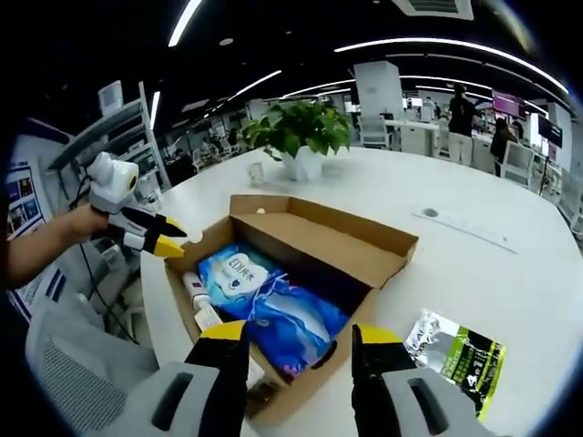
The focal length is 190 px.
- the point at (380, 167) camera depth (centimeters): 68.4
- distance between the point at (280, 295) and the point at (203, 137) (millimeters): 6370
